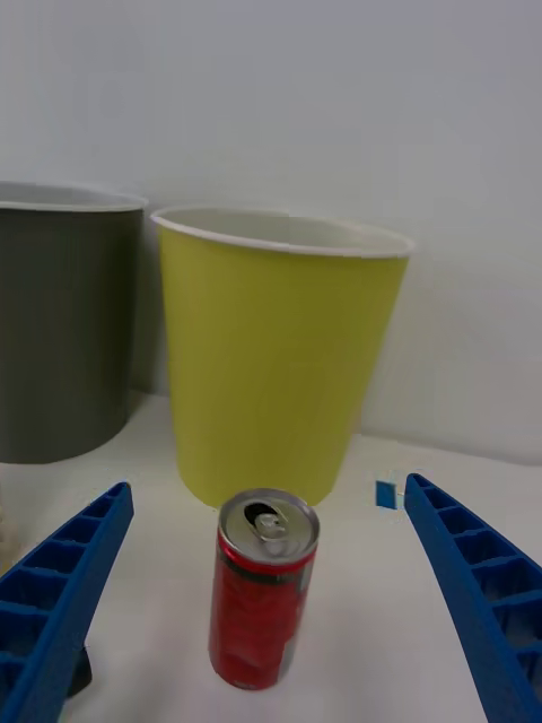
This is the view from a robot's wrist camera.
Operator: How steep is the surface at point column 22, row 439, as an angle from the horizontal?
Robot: about 84 degrees
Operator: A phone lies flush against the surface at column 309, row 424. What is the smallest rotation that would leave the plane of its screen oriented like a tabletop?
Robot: about 86 degrees
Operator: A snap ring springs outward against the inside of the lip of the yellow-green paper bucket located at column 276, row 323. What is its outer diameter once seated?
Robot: about 17.4 cm
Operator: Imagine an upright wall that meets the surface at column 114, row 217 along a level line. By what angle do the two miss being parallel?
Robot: about 11 degrees
